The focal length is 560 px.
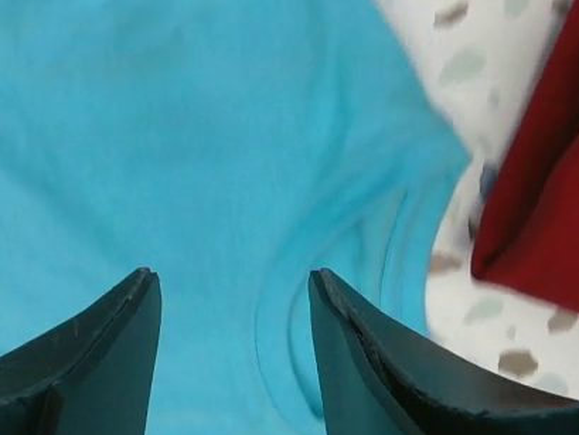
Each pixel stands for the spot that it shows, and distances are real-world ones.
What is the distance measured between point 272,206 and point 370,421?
0.577ft

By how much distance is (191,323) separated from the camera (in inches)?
10.72

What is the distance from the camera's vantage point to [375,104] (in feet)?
0.803

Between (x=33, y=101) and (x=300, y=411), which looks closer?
(x=33, y=101)

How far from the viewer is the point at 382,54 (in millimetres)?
238

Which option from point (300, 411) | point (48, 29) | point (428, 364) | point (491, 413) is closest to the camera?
point (491, 413)

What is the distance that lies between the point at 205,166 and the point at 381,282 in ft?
0.333

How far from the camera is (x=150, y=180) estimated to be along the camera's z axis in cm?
24.7

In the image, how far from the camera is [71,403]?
2.79 inches

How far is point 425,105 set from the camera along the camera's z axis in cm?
24.7

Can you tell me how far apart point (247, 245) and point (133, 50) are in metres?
0.100

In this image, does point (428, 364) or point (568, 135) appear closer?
point (428, 364)

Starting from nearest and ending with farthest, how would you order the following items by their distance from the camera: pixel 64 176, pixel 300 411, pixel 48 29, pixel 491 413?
pixel 491 413, pixel 48 29, pixel 64 176, pixel 300 411

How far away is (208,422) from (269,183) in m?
0.136

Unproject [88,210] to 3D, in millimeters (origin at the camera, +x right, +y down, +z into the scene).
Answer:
(-92, -3, 249)

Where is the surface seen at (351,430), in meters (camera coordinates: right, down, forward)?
(0.011, 0.037, 0.098)

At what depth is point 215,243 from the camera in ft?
0.849

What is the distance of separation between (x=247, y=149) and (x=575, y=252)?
139mm

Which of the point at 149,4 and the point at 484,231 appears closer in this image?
the point at 149,4

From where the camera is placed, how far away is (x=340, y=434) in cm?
10.9

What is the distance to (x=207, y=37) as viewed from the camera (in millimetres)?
228

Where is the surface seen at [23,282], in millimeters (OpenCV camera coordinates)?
(-129, 32, 258)
